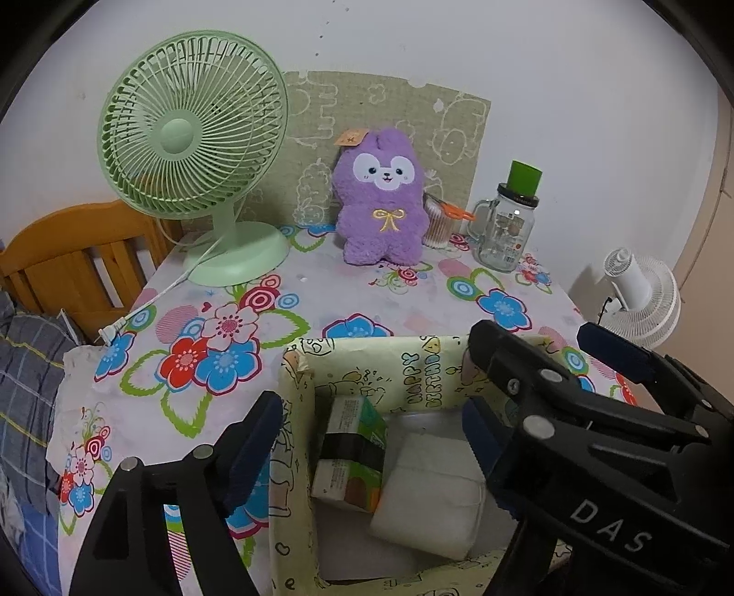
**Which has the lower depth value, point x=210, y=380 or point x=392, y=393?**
point x=392, y=393

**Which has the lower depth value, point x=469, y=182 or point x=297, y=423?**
point x=297, y=423

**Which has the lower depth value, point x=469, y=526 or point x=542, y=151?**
point x=469, y=526

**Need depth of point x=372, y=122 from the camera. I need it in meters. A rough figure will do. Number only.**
0.38

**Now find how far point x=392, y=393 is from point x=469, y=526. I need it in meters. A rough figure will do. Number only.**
0.11

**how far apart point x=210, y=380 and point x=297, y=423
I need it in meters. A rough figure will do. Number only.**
0.15

